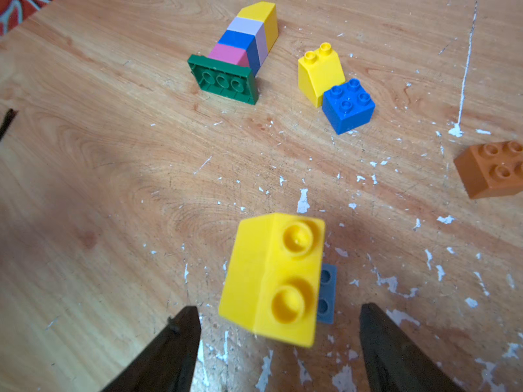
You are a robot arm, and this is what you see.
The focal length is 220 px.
(1) remaining end effector advance to the blue brick seen at x=348, y=102?
Solution: 12.7 centimetres
(2) Check whether the yellow brick seen at x=269, y=298 sits less than 3 centimetres away from the jaw tips. Yes or no?
Solution: No
(3) Where does the blue brick seen at x=348, y=102 sit, left or right, with respect to the gripper?
Solution: Right
